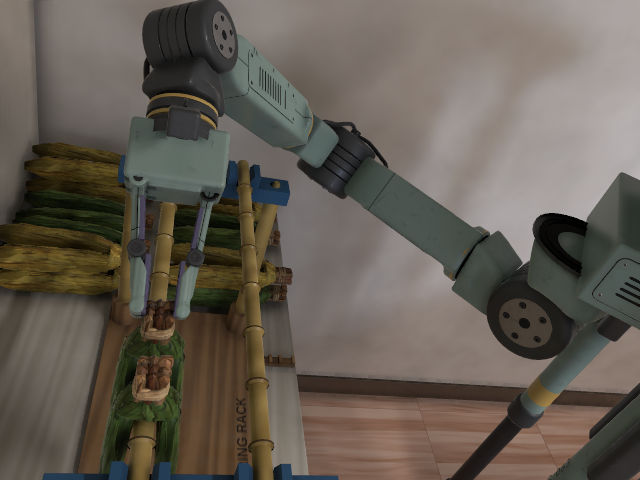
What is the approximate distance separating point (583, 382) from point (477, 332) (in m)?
0.59

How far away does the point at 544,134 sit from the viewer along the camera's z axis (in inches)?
50.03

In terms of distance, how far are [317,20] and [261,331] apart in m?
0.71

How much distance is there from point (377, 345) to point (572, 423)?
0.88 m

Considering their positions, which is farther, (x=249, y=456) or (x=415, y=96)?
(x=415, y=96)

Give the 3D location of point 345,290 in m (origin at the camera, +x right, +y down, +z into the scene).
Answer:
(0.071, 0.140, 1.522)

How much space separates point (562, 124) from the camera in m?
1.26

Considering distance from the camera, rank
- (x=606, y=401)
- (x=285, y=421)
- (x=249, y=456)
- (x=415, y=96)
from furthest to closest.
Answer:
(x=606, y=401) > (x=415, y=96) > (x=285, y=421) > (x=249, y=456)

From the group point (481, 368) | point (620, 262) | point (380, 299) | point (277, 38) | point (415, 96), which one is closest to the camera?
point (620, 262)

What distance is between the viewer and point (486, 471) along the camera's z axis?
1.76m

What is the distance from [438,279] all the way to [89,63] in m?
1.02

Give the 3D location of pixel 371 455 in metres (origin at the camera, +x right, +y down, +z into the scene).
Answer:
(0.158, 0.660, 1.685)

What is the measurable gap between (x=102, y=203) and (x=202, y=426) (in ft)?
1.59

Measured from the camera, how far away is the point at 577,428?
2.01 metres

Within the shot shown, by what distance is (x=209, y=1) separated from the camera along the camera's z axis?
0.50 metres

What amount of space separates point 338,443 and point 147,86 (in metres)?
1.43

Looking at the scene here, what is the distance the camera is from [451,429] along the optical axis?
1.84 metres

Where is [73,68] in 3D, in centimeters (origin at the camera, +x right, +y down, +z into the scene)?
(-46.1, -32.1, 102.9)

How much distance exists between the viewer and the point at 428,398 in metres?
1.92

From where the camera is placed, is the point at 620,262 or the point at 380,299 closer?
the point at 620,262

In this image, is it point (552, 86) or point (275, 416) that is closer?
point (275, 416)

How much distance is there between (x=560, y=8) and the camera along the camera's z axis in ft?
3.54

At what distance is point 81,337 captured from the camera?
0.85 metres
